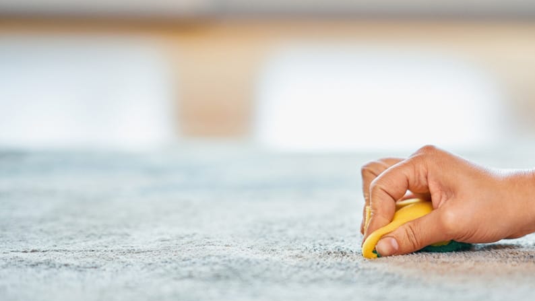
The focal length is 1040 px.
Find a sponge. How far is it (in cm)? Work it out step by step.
Pixel: (401, 219)
Edges: (365, 225), (470, 244)
Size in pixels = sqrt((470 - 365)^2 + (244 - 225)^2) = 107 px
True size ≈ 7.2 cm
Distance from the camera = focal length * true size / size in pixels = 1040 * 7.2 / 107 = 70.0 cm
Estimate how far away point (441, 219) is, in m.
0.685
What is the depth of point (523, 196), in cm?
68.8
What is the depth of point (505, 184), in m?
0.689
